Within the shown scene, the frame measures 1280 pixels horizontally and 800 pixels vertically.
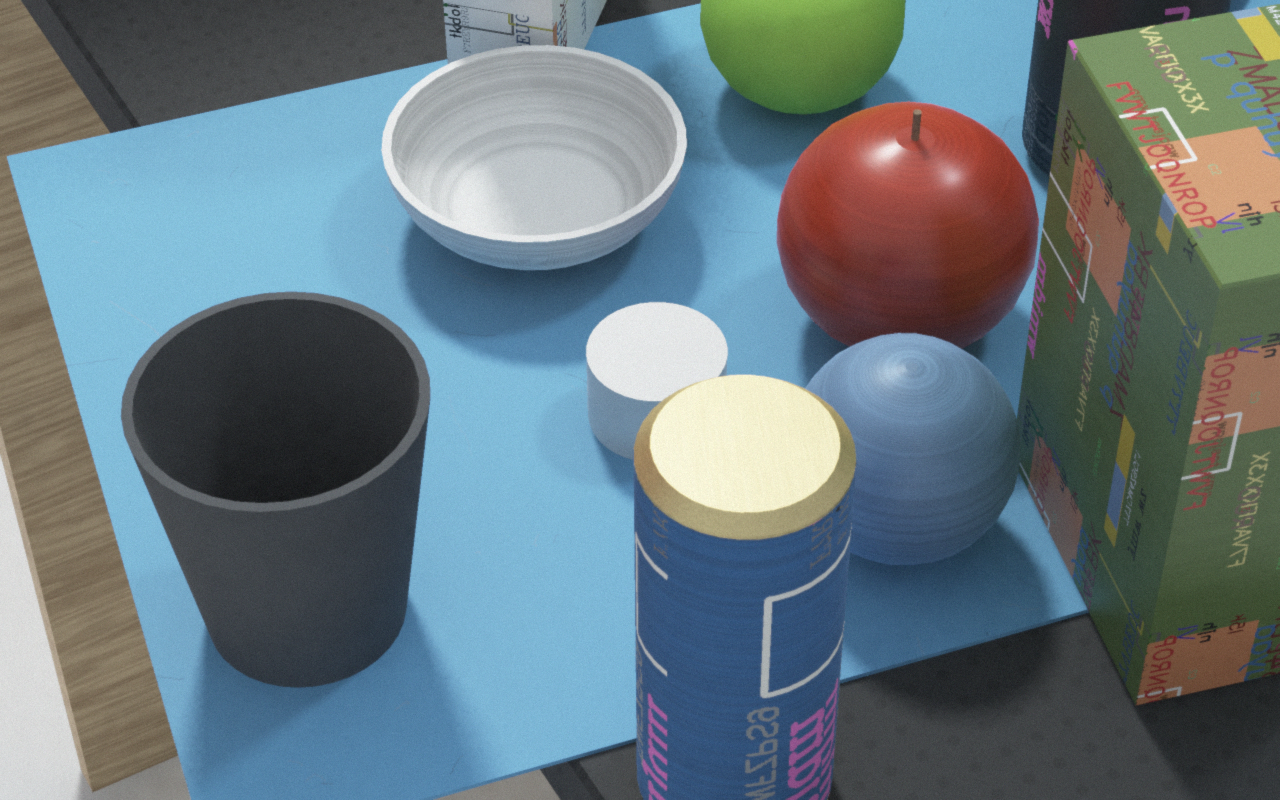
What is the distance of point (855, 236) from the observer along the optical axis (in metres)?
0.798

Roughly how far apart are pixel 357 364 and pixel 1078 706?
22.3 centimetres

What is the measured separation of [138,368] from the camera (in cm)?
72.2

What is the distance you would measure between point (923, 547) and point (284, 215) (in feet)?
0.867

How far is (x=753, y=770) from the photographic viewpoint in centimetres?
68.6

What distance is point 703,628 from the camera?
0.648m

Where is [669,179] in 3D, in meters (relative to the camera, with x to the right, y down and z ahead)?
(0.009, -0.070, 0.859)

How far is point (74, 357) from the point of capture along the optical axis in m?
0.850

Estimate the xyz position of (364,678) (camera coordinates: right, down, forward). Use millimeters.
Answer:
(-78, 79, 758)

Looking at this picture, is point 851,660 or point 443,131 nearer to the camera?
point 851,660

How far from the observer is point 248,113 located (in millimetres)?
934

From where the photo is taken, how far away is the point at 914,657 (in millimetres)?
763

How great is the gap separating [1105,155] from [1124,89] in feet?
0.058

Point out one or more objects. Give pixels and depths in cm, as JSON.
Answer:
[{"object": "bowl", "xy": [534, 155], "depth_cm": 91.1}, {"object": "cap", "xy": [646, 365], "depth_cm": 80.7}]

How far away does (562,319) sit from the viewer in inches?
33.88

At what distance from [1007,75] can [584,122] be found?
6.05 inches

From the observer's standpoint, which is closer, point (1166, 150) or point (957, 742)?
point (1166, 150)

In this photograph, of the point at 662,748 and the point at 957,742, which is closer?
the point at 662,748
